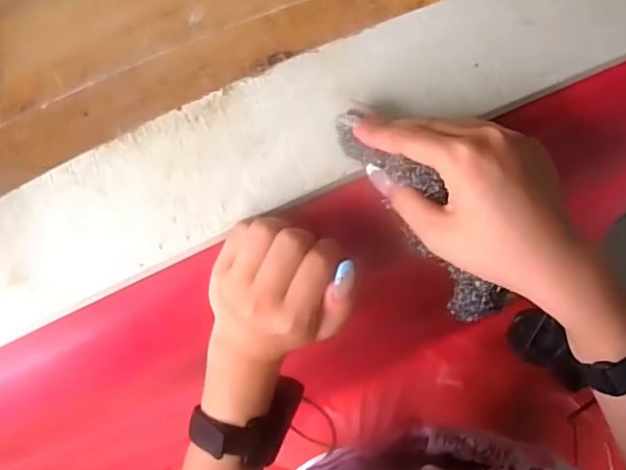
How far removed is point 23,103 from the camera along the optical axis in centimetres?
73.9

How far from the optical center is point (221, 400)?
1.273 ft

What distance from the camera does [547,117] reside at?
0.390m

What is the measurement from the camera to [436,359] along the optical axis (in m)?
0.965

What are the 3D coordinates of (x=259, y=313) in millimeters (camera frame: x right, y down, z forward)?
(-31, 44, 340)

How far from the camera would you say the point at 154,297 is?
38.7 centimetres

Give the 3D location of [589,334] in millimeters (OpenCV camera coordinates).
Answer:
(152, 57, 306)

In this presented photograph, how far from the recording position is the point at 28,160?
70.8cm

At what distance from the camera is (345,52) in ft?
1.292

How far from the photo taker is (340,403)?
0.961 m

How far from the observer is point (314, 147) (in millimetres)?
376
